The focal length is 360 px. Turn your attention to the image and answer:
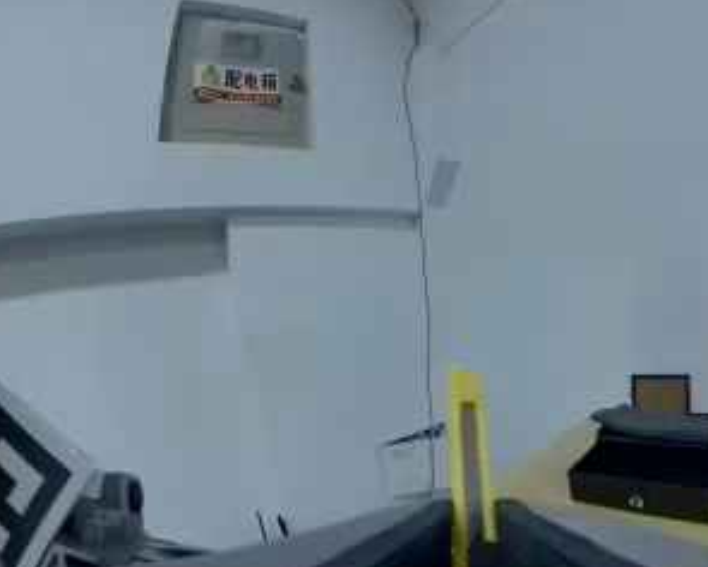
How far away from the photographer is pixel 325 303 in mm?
1174

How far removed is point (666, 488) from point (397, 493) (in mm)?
957

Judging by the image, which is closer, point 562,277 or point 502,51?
point 562,277

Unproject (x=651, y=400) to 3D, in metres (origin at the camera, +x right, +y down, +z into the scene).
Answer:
(0.691, 0.273, 0.633)

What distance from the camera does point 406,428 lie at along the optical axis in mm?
1194

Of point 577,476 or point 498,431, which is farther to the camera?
point 498,431

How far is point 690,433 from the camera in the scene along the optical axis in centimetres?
36.2

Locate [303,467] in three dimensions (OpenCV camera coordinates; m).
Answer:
(-0.177, 0.549, 1.056)

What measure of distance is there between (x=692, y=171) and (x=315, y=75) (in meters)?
1.198

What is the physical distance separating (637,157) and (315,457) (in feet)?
4.033

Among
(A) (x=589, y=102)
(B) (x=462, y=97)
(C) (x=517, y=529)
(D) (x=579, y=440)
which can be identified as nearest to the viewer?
(C) (x=517, y=529)

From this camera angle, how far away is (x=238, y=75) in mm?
1184

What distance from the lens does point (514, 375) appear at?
1.043m

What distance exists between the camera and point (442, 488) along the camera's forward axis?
1.074m

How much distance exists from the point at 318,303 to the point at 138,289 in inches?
20.67

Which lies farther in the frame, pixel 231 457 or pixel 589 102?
pixel 231 457

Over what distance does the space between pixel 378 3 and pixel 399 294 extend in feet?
4.100

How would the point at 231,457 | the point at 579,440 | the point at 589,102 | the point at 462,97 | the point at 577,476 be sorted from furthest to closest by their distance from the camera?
the point at 462,97 → the point at 231,457 → the point at 589,102 → the point at 579,440 → the point at 577,476

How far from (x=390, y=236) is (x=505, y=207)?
16.51 inches

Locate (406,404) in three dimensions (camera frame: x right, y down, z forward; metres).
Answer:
(0.170, 0.420, 1.210)

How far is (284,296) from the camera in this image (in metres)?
1.132

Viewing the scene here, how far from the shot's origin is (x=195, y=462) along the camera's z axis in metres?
1.001

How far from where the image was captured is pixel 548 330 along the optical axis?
3.036 feet
